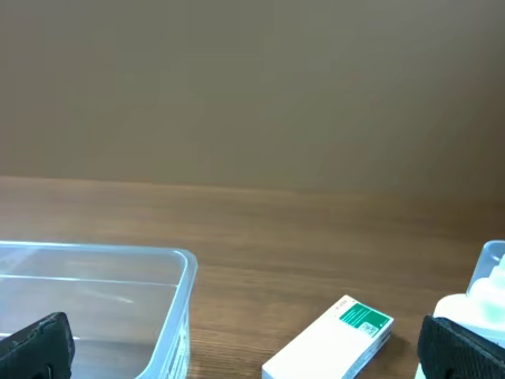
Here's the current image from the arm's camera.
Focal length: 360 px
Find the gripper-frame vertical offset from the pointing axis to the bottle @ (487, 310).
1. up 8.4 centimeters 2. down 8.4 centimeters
2

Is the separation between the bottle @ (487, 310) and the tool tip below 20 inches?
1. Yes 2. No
1

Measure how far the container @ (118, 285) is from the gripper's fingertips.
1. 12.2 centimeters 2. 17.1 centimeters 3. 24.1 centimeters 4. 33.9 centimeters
3

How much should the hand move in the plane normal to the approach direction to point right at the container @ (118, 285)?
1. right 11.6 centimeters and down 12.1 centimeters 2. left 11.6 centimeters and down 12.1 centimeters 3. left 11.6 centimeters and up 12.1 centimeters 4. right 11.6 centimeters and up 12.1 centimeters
2

